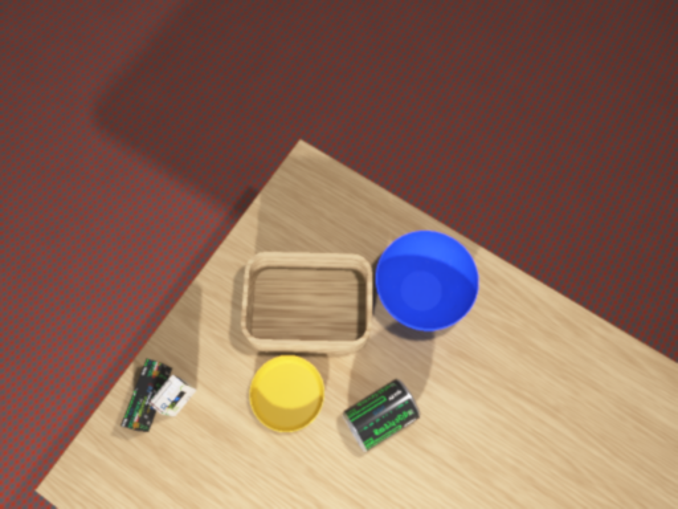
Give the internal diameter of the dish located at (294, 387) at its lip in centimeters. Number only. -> 12
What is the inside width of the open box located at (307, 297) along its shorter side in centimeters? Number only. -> 14
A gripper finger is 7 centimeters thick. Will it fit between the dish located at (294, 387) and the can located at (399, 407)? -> no
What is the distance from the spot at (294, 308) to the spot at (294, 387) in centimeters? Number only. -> 14
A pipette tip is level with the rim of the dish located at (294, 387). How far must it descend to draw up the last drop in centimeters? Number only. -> 2
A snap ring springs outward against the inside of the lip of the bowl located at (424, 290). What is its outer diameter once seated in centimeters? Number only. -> 17
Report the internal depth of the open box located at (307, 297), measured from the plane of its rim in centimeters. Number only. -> 8
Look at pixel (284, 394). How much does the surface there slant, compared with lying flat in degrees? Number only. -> 0
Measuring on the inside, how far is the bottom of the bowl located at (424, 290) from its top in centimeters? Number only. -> 8
